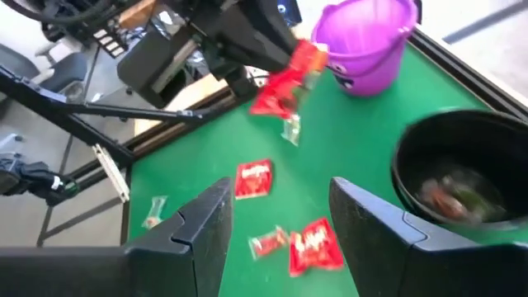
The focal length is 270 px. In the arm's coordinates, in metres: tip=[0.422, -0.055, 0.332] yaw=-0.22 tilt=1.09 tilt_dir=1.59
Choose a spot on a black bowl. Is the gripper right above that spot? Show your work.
Black bowl: at (462, 172)
Going straight down, the gripper lands: below the picture
Offset right in the picture ≈ 0.153 m
Offset up in the picture ≈ 0.150 m
Picture right, in the arm's axes = (cos(yaw), sin(yaw)) = (cos(-0.22), sin(-0.22)) = (0.976, -0.218)
Picture up, in the arm's axes = (-sin(yaw), cos(yaw)) = (0.218, 0.976)
Move = offset right × picture right + offset up × picture up = 0.153 × (0.976, -0.218) + 0.150 × (0.218, 0.976) = (0.182, 0.113) m
Target = tip + move = (0.422, -0.055) + (0.182, 0.113) = (0.604, 0.058) m
Distance to move = √(0.182² + 0.113²) = 0.214 m
Lined up (within 0.02 m)? 0.214 ≥ 0.02, so no
